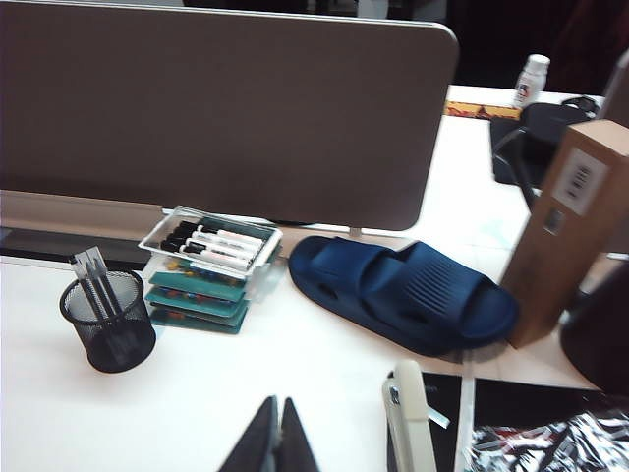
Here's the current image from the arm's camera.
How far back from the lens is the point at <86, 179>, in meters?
0.754 m.

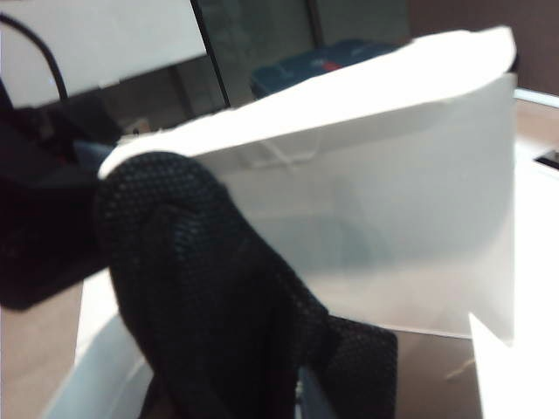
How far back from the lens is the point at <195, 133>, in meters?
0.113 m.

